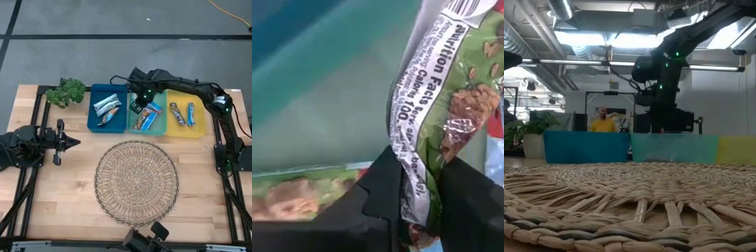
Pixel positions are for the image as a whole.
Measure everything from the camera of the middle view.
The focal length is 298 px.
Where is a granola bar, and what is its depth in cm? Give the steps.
Location: (457, 85)
Edge pixels: (402, 63), (499, 98)
Size in the image = √((499 − 402)² + (98 − 63)²) = 103 px
Actual size ≈ 3.0 cm
Depth = focal length × actual size / size in the image = 298 × 3.0 / 103 = 8.7 cm
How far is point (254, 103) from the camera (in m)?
0.17
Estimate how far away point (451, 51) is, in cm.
8.2
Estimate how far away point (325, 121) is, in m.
0.17
